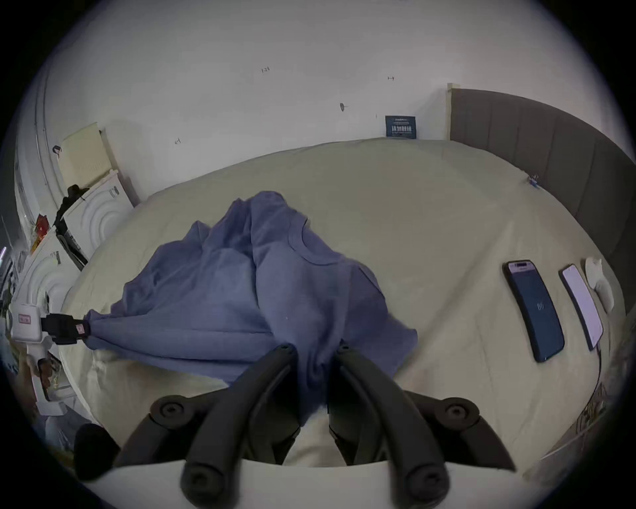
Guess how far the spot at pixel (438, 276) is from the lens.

Roughly 195 millimeters.

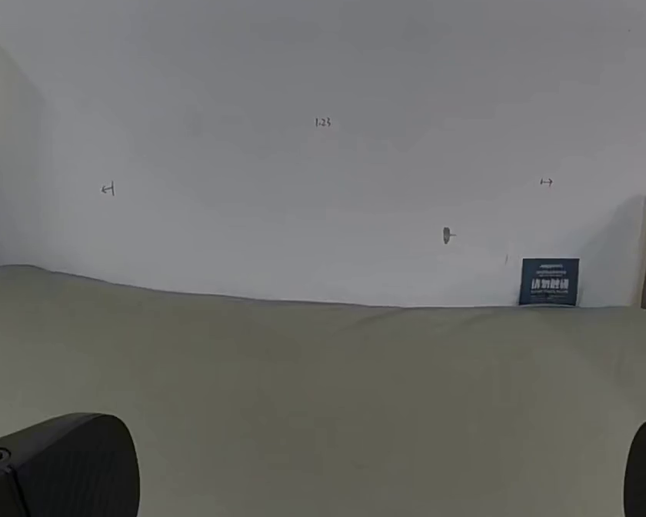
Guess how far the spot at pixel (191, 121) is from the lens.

Roughly 1130 millimeters.

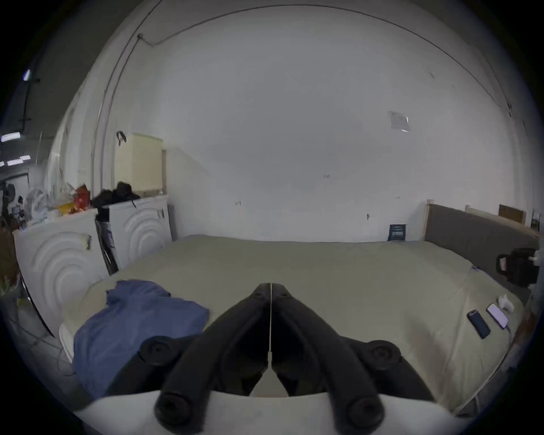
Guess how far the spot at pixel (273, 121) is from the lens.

Roughly 1034 millimeters.

